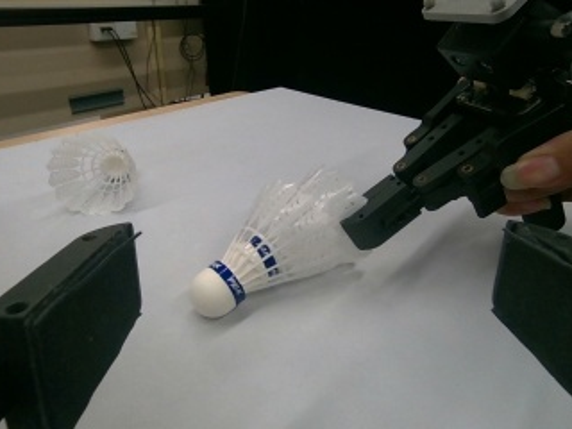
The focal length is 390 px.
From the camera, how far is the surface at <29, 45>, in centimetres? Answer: 123.3 centimetres
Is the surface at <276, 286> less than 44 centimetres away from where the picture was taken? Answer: yes
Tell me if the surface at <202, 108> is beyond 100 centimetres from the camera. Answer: no
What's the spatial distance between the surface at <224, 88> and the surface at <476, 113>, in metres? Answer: 1.445 metres
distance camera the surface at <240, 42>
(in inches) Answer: 56.0 inches
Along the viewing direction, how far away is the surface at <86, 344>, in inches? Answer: 2.7 inches
